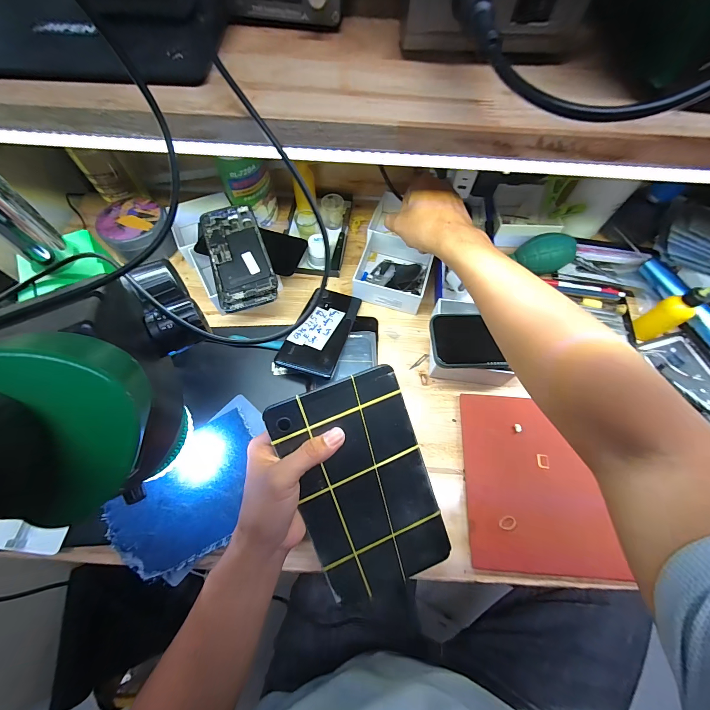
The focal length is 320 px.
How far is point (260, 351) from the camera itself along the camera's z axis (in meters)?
0.42

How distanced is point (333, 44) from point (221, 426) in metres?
0.37

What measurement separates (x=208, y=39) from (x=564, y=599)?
0.80m

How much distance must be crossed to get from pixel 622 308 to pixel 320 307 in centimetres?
44.8

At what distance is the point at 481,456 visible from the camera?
1.275 feet

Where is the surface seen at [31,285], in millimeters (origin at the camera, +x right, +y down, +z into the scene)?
(-254, -55, 248)

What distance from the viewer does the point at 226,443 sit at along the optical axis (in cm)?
36.7

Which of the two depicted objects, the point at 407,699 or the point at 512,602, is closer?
the point at 407,699

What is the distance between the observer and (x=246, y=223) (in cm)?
46.6

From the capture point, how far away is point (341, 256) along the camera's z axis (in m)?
0.52

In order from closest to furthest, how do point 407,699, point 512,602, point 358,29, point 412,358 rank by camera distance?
point 358,29
point 407,699
point 412,358
point 512,602

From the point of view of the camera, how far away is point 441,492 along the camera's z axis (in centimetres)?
37.8

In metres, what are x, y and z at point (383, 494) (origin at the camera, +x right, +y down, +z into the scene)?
(0.027, 0.131, 0.298)

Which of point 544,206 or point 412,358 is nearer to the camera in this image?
point 412,358

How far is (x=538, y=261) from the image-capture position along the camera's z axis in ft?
1.52

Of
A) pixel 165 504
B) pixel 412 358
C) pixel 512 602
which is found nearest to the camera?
pixel 165 504

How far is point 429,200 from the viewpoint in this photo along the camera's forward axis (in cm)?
33.8

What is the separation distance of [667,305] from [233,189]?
2.070 feet

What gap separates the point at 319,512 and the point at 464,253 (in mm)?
280

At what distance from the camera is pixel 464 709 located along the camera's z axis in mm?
241

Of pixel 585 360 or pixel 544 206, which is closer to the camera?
pixel 585 360

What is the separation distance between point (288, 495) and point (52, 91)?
298mm

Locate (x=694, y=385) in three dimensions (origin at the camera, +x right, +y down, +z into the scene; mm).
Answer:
(450, 41, 420)
